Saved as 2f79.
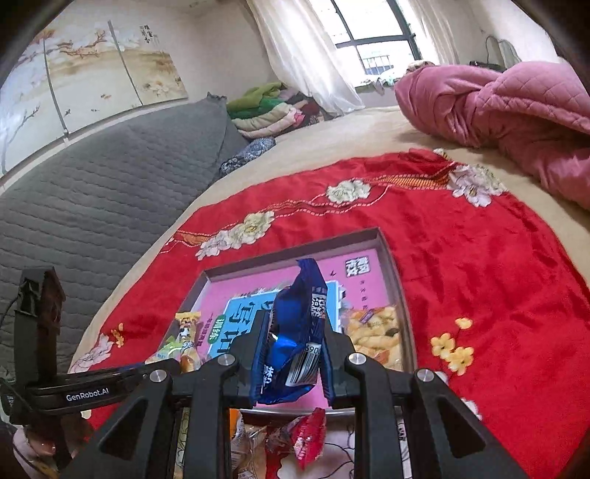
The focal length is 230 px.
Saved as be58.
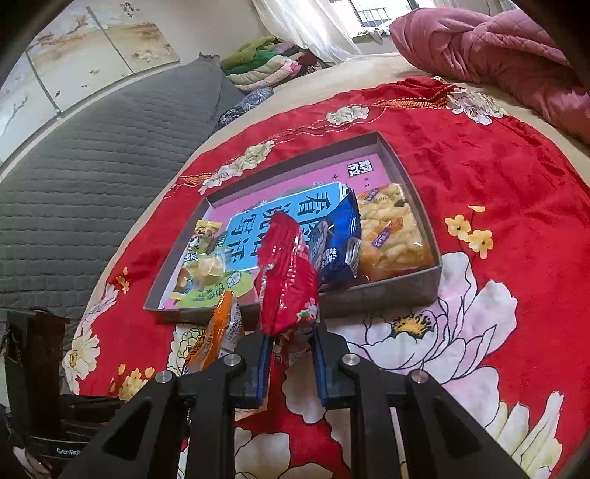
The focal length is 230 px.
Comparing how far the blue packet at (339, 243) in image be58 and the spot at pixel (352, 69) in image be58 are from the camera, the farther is the spot at pixel (352, 69) in image be58.
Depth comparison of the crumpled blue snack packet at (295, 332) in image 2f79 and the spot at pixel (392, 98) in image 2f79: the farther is the spot at pixel (392, 98) in image 2f79.
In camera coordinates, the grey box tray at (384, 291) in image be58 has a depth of 5.0 in.
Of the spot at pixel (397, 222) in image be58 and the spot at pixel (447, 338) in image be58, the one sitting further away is the spot at pixel (397, 222) in image be58.
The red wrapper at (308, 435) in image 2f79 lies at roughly 3.7 in from the camera.
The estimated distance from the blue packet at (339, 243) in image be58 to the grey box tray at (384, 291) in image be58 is 1.6 in.
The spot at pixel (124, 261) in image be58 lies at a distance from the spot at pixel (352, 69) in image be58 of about 49.6 in.
